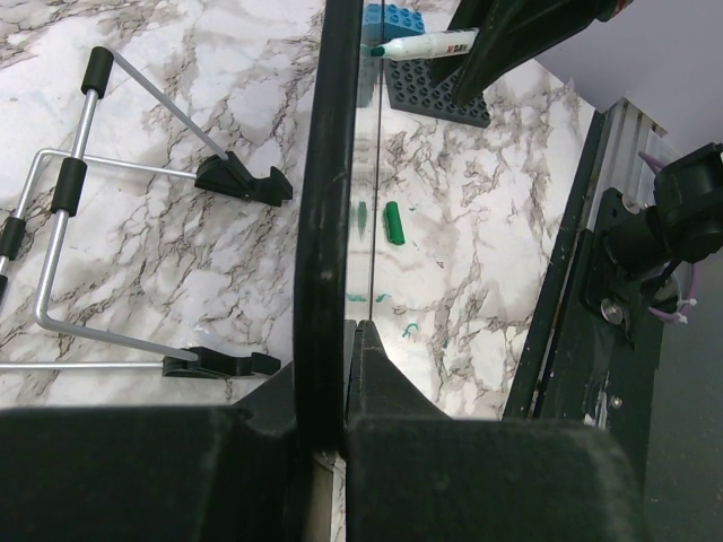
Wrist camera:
The estimated depth of the surface at <271, 155> from the camera is 39.0 cm.
The surface at <436, 269> lies at a distance from the surface at <81, 235> of about 28.5 cm.
The camera sees the surface at <421, 217> at a depth of 43.0 cm.
The z-distance from the camera to the surface at <436, 384> is 36.4 cm.
